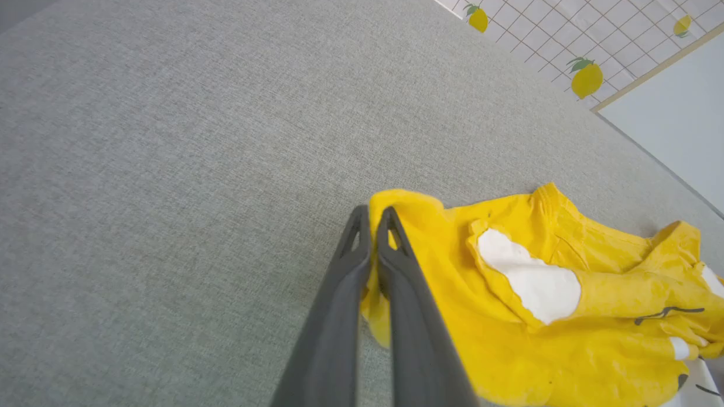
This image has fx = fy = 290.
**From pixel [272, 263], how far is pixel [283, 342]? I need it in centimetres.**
The distance of pixel [272, 263] from pixel [283, 342] is about 3.7 cm.

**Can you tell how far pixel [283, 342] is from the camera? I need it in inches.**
Along the camera's viewing axis, pixel [283, 342] is 5.4 in out.

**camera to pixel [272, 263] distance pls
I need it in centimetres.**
Looking through the camera, pixel [272, 263] is about 14.6 cm away.

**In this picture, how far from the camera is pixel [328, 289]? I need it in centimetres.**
Seen from the camera, pixel [328, 289] lies at a depth of 7.2 cm.

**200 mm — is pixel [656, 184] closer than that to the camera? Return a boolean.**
false

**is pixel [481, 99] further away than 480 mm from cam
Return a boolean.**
false

